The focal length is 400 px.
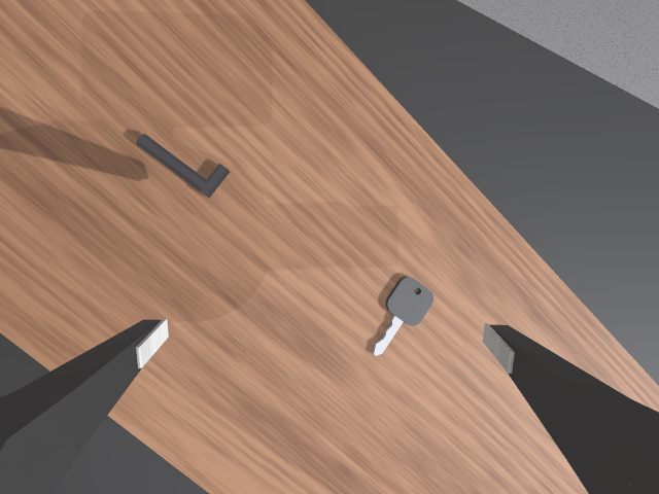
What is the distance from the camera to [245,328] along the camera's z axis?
213mm

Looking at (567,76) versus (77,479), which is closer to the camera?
(77,479)

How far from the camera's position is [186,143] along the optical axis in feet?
0.674

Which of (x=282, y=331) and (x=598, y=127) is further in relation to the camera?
(x=598, y=127)

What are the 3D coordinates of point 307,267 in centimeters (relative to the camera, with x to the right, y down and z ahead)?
(-1.2, 1.1, 21.9)

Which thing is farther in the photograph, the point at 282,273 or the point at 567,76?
the point at 567,76

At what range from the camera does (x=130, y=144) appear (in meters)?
0.200

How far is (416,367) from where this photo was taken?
0.234 metres

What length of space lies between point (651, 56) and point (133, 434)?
148.1 centimetres

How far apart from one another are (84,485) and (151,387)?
5.7cm

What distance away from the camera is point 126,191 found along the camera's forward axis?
0.655ft

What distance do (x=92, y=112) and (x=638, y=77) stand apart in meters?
1.385

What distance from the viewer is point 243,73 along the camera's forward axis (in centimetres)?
21.1

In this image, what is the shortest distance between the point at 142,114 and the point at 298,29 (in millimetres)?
93

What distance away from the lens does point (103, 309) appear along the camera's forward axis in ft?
0.650

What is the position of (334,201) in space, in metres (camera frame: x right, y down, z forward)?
(0.003, -0.025, 0.222)

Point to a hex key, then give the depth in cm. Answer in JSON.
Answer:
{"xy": [182, 168], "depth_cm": 20.0}

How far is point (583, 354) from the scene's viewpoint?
258 millimetres
